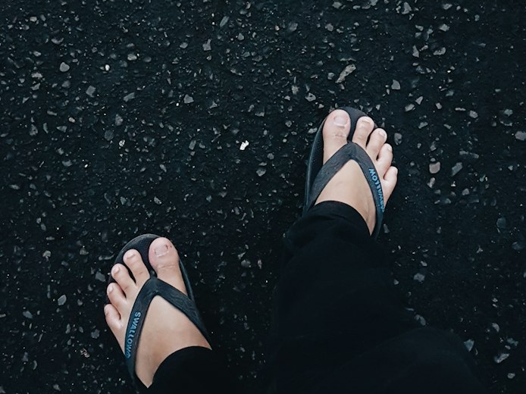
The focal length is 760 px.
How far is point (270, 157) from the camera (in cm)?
83.9
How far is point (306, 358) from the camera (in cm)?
71.8
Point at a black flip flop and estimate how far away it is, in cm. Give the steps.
Pixel: (150, 295)
Opposite edges: (144, 389), (158, 235)
Size in the image = sqrt((158 - 144)^2 + (389 - 235)^2) = 155 px
Actual size: about 16.5 cm
Distance = focal length * actual size / size in the image = 760 * 16.5 / 155 = 80.9 cm
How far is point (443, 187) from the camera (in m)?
0.832
